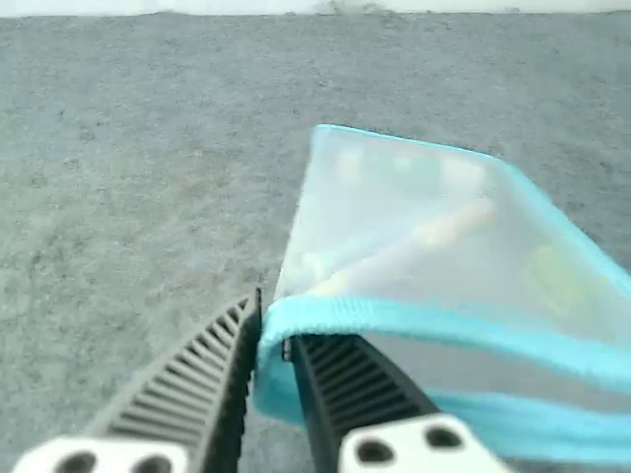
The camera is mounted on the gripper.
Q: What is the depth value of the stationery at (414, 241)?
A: About 0.225 m.
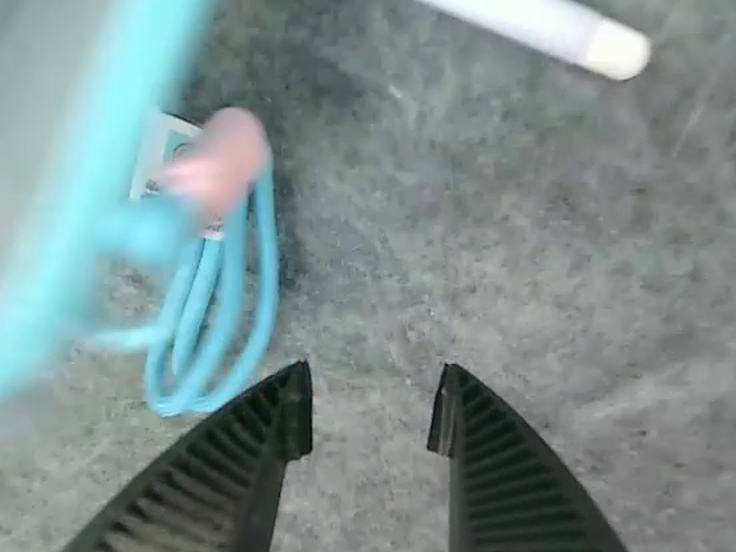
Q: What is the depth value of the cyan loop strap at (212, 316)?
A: About 0.179 m.
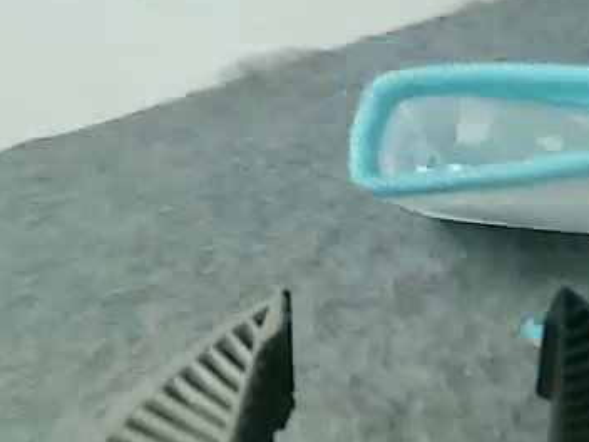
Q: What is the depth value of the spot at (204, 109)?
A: About 0.424 m.
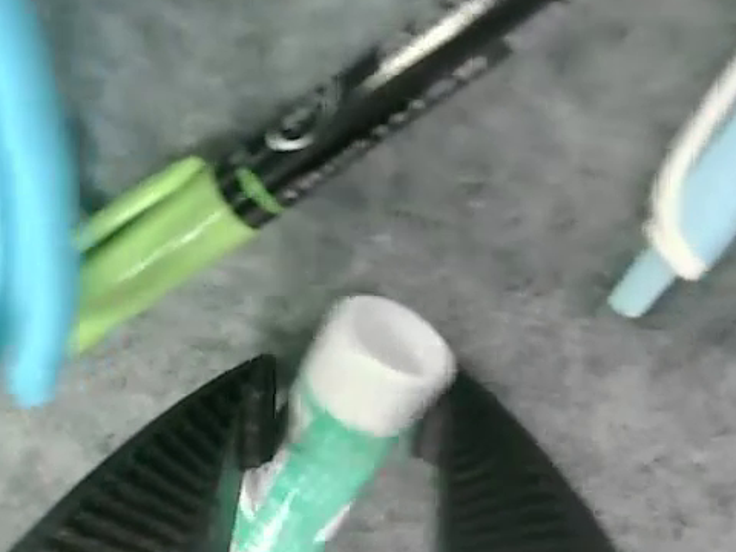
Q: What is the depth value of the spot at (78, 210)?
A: About 0.108 m.
